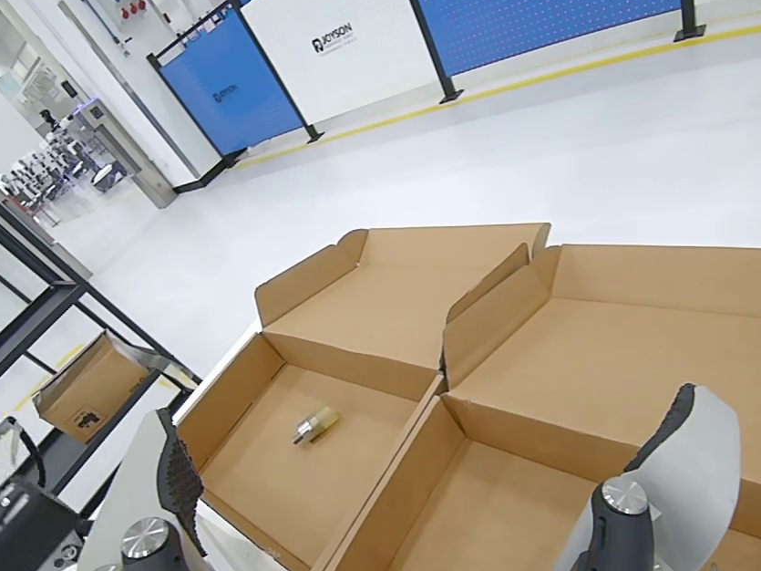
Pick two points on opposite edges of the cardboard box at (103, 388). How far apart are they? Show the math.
True size ≈ 20.4 cm
Edges: (74, 359), (121, 407)
Apparent size = sqrt((121 - 74)^2 + (407 - 359)^2) = 67 px
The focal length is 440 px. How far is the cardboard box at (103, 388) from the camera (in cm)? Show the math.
Depth = focal length * true size / apparent size = 440 * 20.4 / 67 = 134.0 cm
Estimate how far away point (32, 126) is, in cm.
373.2
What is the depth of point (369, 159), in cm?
294.3
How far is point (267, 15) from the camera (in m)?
3.069
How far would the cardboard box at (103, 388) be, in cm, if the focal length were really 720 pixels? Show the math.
Depth = focal length * true size / apparent size = 720 * 20.4 / 67 = 219.2 cm
